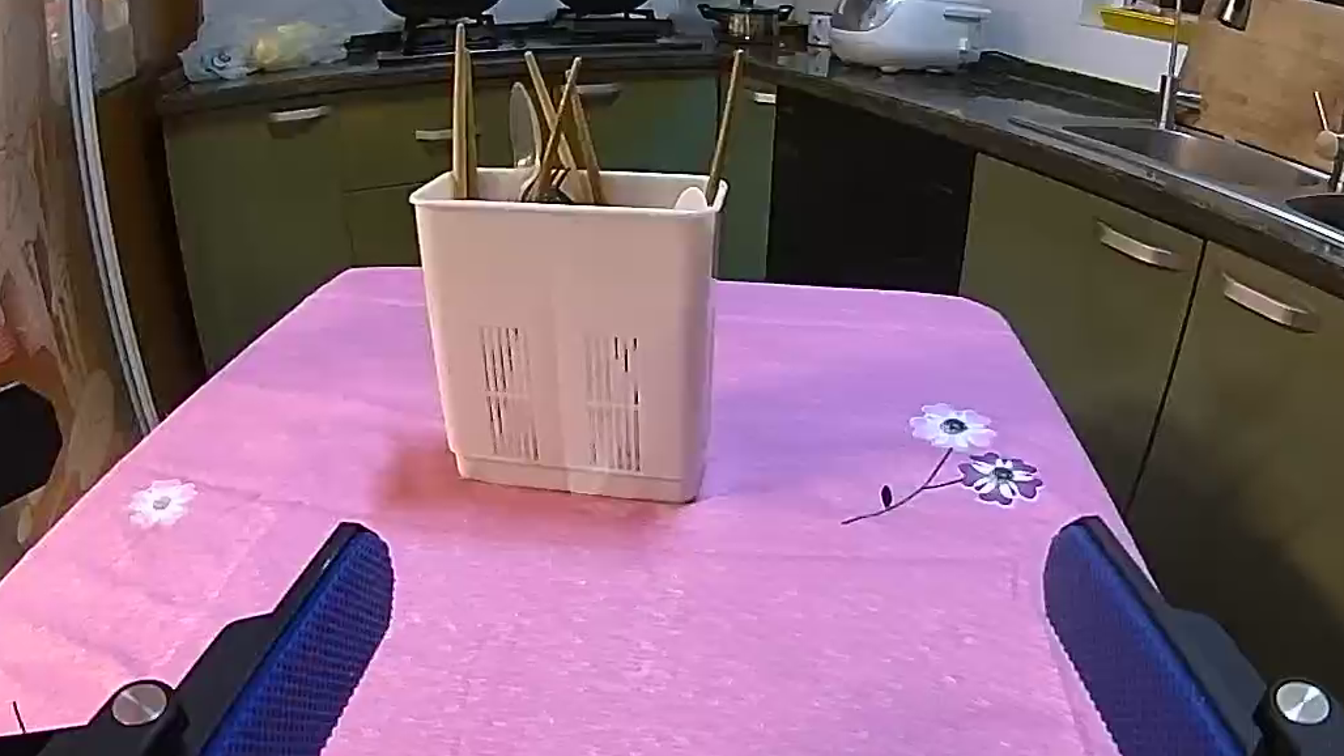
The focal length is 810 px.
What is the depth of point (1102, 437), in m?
0.94
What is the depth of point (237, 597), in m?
0.32
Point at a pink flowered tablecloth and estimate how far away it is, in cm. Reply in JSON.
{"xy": [753, 706], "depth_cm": 29.1}
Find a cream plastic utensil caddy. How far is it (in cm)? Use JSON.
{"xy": [570, 347], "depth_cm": 37.6}
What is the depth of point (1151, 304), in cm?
84.5
